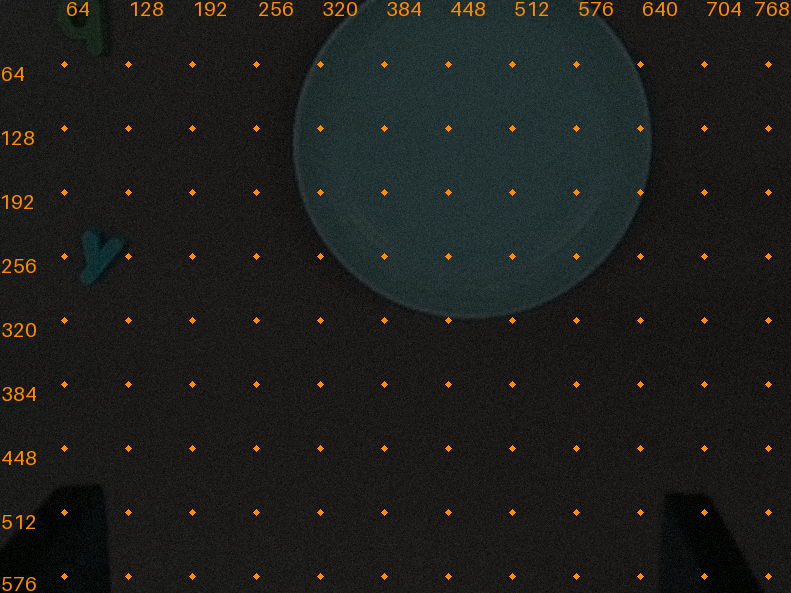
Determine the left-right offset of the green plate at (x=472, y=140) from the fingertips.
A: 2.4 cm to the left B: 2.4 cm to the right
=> B
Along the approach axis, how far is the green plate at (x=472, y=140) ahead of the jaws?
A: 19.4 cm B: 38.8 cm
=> B
